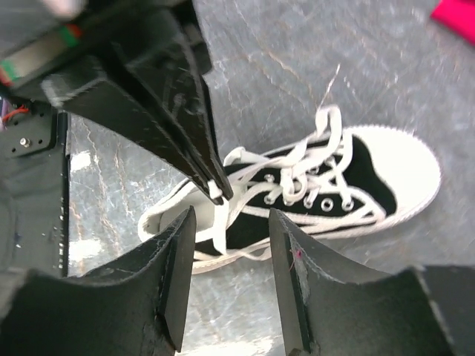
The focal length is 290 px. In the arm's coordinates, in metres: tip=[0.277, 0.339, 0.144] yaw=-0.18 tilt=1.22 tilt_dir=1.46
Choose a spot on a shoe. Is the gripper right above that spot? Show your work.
Shoe: pixel (352, 182)
Where the gripper would land: (251, 238)
Error right in the picture ≈ 0.078 m
Error up in the picture ≈ 0.042 m
Picture right, in the arm's axes = (cos(yaw), sin(yaw)) = (cos(-0.18), sin(-0.18)) = (0.984, -0.179)
Picture up, in the arm's axes = (-sin(yaw), cos(yaw)) = (0.179, 0.984)
Move = error right * picture right + error up * picture up = 0.078 * (0.984, -0.179) + 0.042 * (0.179, 0.984) = (0.084, 0.027) m
Target = tip + move = (0.277, 0.339) + (0.084, 0.027) = (0.361, 0.366) m
Distance to move = sqrt(0.084^2 + 0.027^2) = 0.088 m
Lined up (within 0.02 m)? 0.088 >= 0.02, so no
